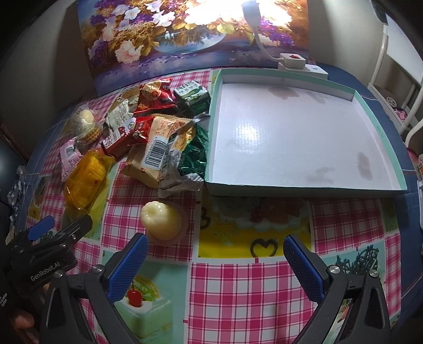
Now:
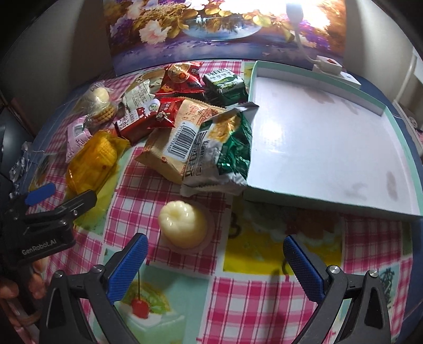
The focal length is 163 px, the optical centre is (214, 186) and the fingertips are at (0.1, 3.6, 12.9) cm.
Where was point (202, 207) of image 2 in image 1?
[176, 206]
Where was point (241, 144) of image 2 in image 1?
[198, 150]
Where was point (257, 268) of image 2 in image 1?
[227, 253]
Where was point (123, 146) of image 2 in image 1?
[109, 162]
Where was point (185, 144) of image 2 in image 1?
[158, 155]
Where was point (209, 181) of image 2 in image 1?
[175, 182]
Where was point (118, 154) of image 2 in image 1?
[106, 170]
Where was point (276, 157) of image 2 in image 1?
[238, 155]
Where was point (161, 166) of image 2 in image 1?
[141, 175]
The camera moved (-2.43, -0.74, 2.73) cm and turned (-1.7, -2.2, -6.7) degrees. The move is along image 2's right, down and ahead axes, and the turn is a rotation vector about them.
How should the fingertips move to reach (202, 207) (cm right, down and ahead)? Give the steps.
In image 1: (176, 206)
Lens distortion: small
With the camera's turn undone = (176, 206) rotated by (1.7, 2.2, 6.7) degrees = (181, 197)
Parallax in x = 181 - 202 = -21 px
Pixels from centre = 181 - 214 = -33 px
Depth = (focal length * move right - pixels from centre * move ahead) / parallax = (163 * (-2.43) - (-33) * 2.73) / (-21) = (-396.09 - (-90.09)) / (-21) = -306 / (-21) = 14.6 cm
Right of the camera = (x - centre x) * depth / focal length = (202 - 214) * 14.6 / 163 = -1.1 cm
Down from the camera = (y - centre y) * depth / focal length = (207 - 186) * 14.6 / 163 = 1.9 cm
Offset = (right, down, depth) - fingertips = (-1.1, 1.9, 14.6) - (0.1, 3.6, 12.9) = (-1.2, -1.7, 1.7) cm
Between the fingers? no
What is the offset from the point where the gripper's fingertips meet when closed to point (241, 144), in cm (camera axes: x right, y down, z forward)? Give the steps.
In image 1: (198, 150)
Lens distortion: small
With the camera's turn undone = (198, 150) rotated by (1.7, 2.2, 6.7) degrees = (209, 144)
Parallax in x = 209 - 241 = -32 px
Pixels from centre = 209 - 214 = -5 px
Depth = (focal length * move right - pixels from centre * move ahead) / parallax = (163 * (-2.43) - (-5) * 2.73) / (-32) = (-396.09 - (-13.65)) / (-32) = -382.44 / (-32) = 12.0 cm
Right of the camera = (x - centre x) * depth / focal length = (241 - 214) * 12.0 / 163 = 2.0 cm
Down from the camera = (y - centre y) * depth / focal length = (144 - 186) * 12.0 / 163 = -3.1 cm
Offset = (right, down, depth) - fingertips = (2.0, -3.1, 12.0) - (0.1, 3.6, 12.9) = (1.9, -6.7, -0.9) cm
Between the fingers? no
